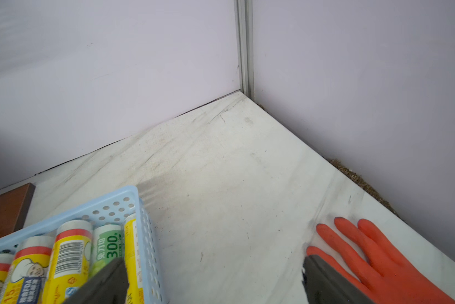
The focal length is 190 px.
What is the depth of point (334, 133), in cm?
34.4
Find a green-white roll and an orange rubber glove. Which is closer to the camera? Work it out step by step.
Green-white roll: pixel (107, 242), depth: about 25.9 cm
Orange rubber glove: pixel (382, 265), depth: about 21.6 cm
Compare the depths: 21.6 < 25.9
Closer: orange rubber glove
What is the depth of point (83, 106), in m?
0.415
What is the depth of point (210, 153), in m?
0.411
